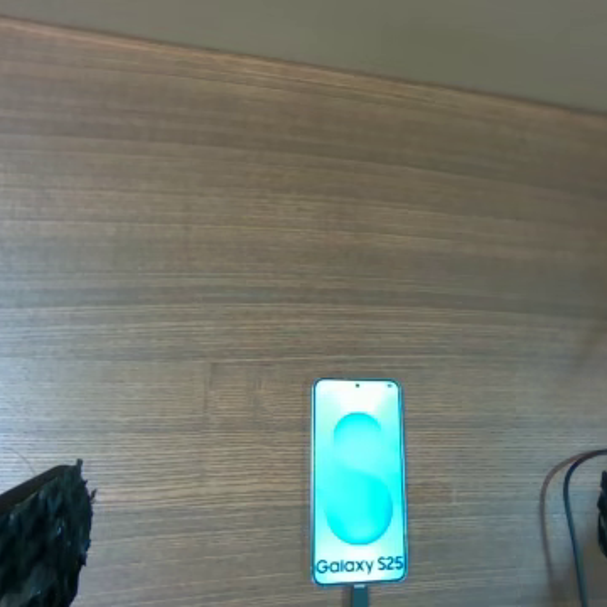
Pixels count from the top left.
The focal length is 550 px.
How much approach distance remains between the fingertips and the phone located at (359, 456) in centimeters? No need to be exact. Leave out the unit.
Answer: 25
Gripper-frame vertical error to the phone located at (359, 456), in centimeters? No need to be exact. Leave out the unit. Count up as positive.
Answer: -21
